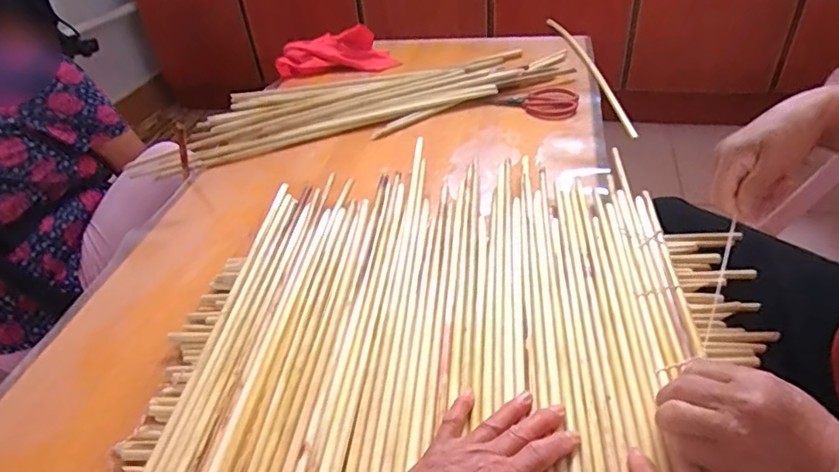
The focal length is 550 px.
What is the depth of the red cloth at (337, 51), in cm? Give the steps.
Endpoints: (276, 71), (399, 61)
Actual size: about 24.5 cm
Size in pixels = sqrt((399 - 276)^2 + (71 - 61)^2) = 123 px
Depth = focal length * actual size / size in pixels = 550 * 24.5 / 123 = 109.6 cm
